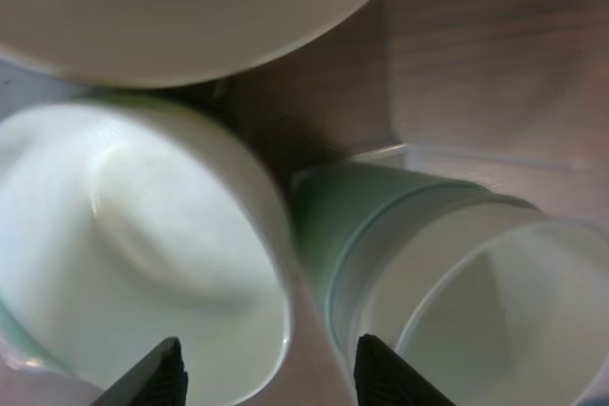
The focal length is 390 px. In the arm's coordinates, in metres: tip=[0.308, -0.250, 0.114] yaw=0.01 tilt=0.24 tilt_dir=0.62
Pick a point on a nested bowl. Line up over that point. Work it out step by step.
Nested bowl: at (117, 230)
Spot straight below the gripper: (228, 209)
Gap right in the picture ~ -0.053 m
Gap up in the picture ~ 0.001 m
Picture right, in the arm's axes = (cos(yaw), sin(yaw)) = (cos(0.01), sin(0.01)) = (1.000, 0.010)
Picture up, in the arm's axes = (-sin(yaw), cos(yaw)) = (-0.010, 1.000)
Move = gap right * picture right + gap up * picture up = -0.053 * (1.000, 0.010) + 0.001 * (-0.010, 1.000) = (-0.053, 0.000) m
Target = tip + move = (0.308, -0.250) + (-0.053, 0.000) = (0.255, -0.250) m
Distance to move = sqrt((-0.053)**2 + 0.000**2) = 0.053 m
Lined up before moving (within 0.02 m)? 0.053 >= 0.02, so no
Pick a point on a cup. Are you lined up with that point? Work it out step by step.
Cup: at (491, 303)
Spot straight below the gripper: (228, 209)
Gap right in the picture ~ 0.078 m
Gap up in the picture ~ -0.005 m
Picture right, in the arm's axes = (cos(yaw), sin(yaw)) = (cos(0.01), sin(0.01)) = (1.000, 0.010)
Picture up, in the arm's axes = (-sin(yaw), cos(yaw)) = (-0.010, 1.000)
Move = gap right * picture right + gap up * picture up = 0.078 * (1.000, 0.010) + (-0.005) * (-0.010, 1.000) = (0.078, -0.004) m
Target = tip + move = (0.308, -0.250) + (0.078, -0.004) = (0.386, -0.254) m
Distance to move = sqrt(0.078**2 + (-0.004)**2) = 0.078 m
Lined up (within 0.02 m)? 0.078 >= 0.02, so no
